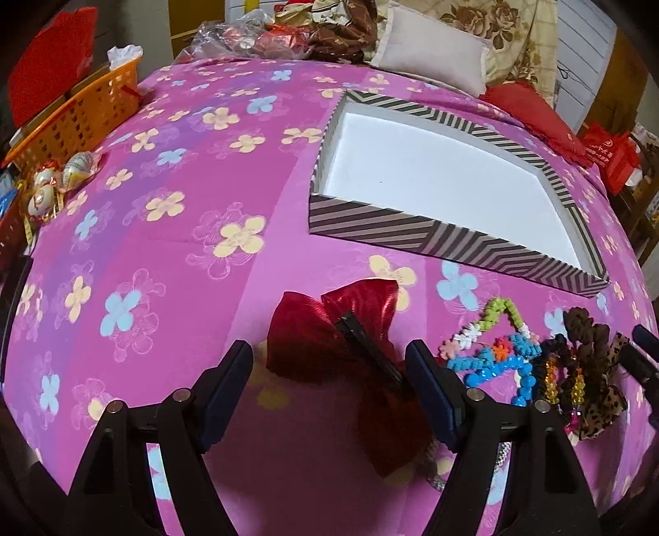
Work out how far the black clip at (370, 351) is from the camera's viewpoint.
11.5 cm.
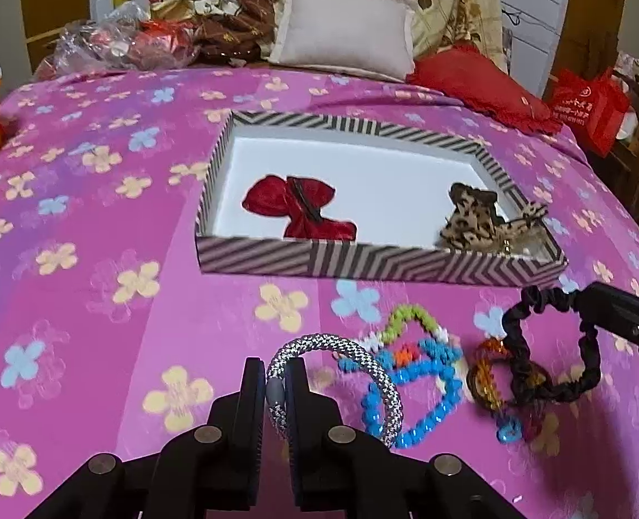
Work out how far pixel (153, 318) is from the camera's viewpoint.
20.0 cm.
